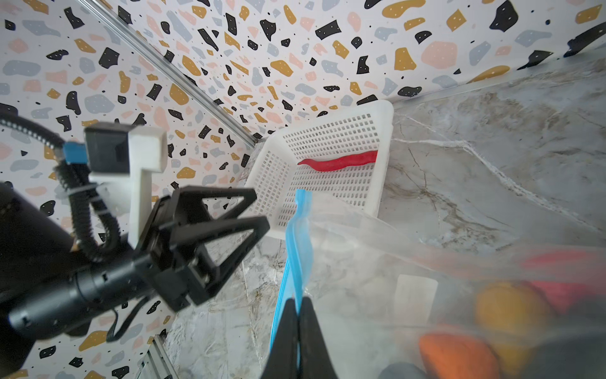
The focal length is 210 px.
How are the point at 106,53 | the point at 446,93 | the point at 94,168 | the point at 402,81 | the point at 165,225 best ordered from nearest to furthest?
1. the point at 94,168
2. the point at 165,225
3. the point at 446,93
4. the point at 402,81
5. the point at 106,53

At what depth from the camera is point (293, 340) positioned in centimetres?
6.9

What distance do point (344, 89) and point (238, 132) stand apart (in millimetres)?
486

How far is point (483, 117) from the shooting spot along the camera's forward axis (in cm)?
35.7

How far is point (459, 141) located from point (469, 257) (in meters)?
0.187

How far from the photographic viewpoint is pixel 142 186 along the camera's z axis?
16.6 cm

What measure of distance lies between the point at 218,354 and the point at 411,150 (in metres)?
0.584

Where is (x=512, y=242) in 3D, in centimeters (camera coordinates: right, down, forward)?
(26.7, 6.5, 26.5)

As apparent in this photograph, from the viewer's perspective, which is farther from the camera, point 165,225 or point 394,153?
point 394,153

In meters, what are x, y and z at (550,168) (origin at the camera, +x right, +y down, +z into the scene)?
(0.327, -0.023, 0.275)

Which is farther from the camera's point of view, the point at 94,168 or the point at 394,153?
the point at 394,153

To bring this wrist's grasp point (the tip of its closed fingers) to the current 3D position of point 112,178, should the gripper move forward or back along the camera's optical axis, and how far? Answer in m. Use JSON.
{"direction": "forward", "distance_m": 0.061}

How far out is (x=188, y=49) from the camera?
61.9 centimetres

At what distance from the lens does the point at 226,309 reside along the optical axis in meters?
0.532

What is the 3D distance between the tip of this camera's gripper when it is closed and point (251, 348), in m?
0.437

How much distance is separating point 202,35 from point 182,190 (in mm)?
522

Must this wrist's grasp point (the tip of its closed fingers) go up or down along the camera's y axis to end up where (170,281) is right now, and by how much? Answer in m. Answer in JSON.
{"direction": "down", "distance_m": 0.019}

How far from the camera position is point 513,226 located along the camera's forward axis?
271 mm

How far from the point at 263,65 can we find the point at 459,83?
1.509ft

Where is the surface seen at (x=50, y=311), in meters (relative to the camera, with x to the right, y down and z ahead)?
(-0.194, 0.091, 0.165)

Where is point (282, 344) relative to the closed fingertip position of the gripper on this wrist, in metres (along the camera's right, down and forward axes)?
(-0.004, -0.004, -0.027)

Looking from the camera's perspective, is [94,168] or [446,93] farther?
[446,93]

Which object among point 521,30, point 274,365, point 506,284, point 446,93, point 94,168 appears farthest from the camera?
point 446,93

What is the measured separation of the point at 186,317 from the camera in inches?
24.49

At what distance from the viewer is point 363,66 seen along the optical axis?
1.583 feet

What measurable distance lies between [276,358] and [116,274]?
0.183m

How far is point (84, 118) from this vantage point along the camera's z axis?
22.92 inches
